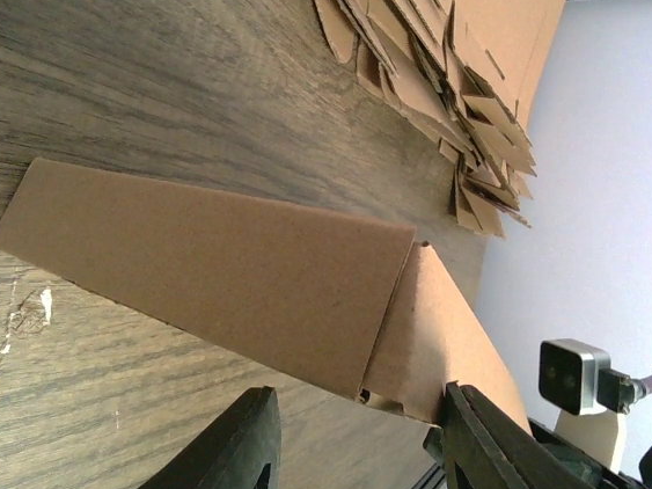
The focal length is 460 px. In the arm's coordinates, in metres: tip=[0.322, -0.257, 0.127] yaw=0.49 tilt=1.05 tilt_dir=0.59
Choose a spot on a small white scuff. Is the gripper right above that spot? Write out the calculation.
Small white scuff: pixel (45, 296)
Spot straight below the gripper: (48, 293)
Offset right in the image ≈ 0.000 m
Offset up in the image ≈ -0.001 m
Image right, in the arm's axes = (cos(yaw), sin(yaw)) = (cos(0.49), sin(0.49)) = (0.882, 0.471)
Image up, in the arm's axes = (-sin(yaw), cos(yaw)) = (-0.471, 0.882)
Move = offset right × image right + offset up × image up = 0.000 × (0.882, 0.471) + (-0.001) × (-0.471, 0.882) = (0.000, -0.001) m
New position = tip + move = (0.322, -0.257) + (0.000, -0.001) = (0.322, -0.258) m
Length of the move = √(0.000² + (-0.001)²) = 0.001 m
Lined up (within 0.02 m)? 0.001 < 0.02, so yes
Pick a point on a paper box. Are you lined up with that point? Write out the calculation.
Paper box: pixel (326, 296)
Spot straight below the gripper: (48, 293)
Offset right in the image ≈ -0.004 m
Offset up in the image ≈ 0.028 m
Image right, in the arm's axes = (cos(yaw), sin(yaw)) = (cos(0.49), sin(0.49)) = (0.882, 0.471)
Image up, in the arm's axes = (-sin(yaw), cos(yaw)) = (-0.471, 0.882)
Move = offset right × image right + offset up × image up = -0.004 × (0.882, 0.471) + 0.028 × (-0.471, 0.882) = (-0.017, 0.023) m
New position = tip + move = (0.322, -0.257) + (-0.017, 0.023) = (0.305, -0.234) m
Length of the move = √((-0.017)² + 0.023²) = 0.029 m
Lined up (within 0.02 m)? 0.029 ≥ 0.02, so no
